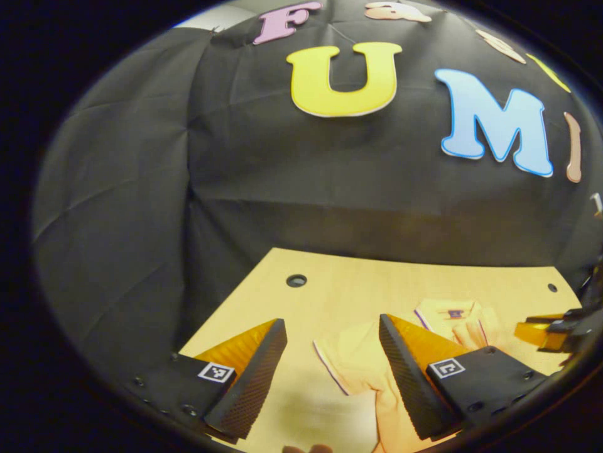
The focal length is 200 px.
<question>Now find how far the point at x=286, y=234 is from the point at x=174, y=245. Measure in millimeters. Answer in a sentence.</question>
<answer>As the crow flies, the point at x=174, y=245 to the point at x=286, y=234 is 569 millimeters.</answer>
<question>depth of the point at x=286, y=234
Measure in millimeters. Answer in a sentence.</question>
<answer>By my estimate, the point at x=286, y=234 is 703 millimeters from the camera.</answer>
<question>What's the distance to the point at x=174, y=245 from the camera position in millimeters? Answer in a sentence.</question>
<answer>The photo places the point at x=174, y=245 at a depth of 813 millimeters.</answer>
<question>Depth estimate for the point at x=347, y=168, please. Measure in millimeters. Answer in a sentence.</question>
<answer>The point at x=347, y=168 has a depth from the camera of 531 millimeters.</answer>
